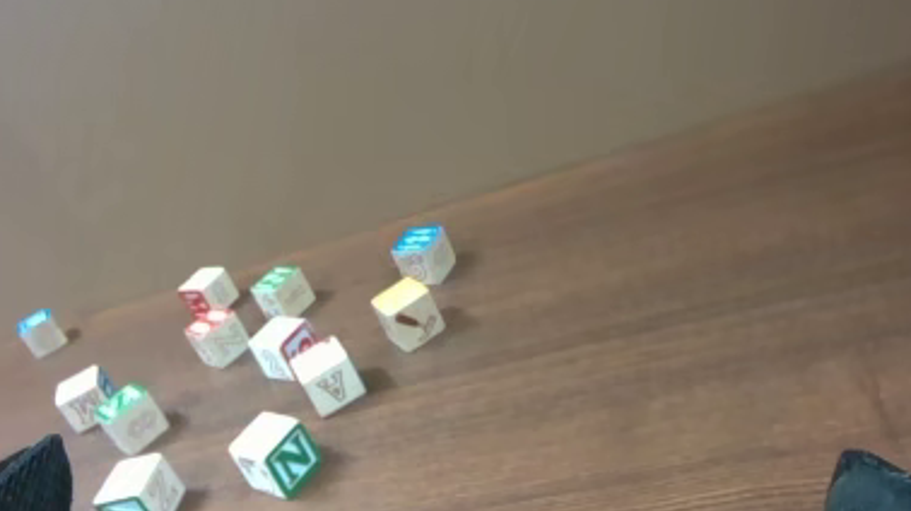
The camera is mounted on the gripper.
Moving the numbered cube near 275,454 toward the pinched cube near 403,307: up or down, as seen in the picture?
up
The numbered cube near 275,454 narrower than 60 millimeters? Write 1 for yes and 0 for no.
1
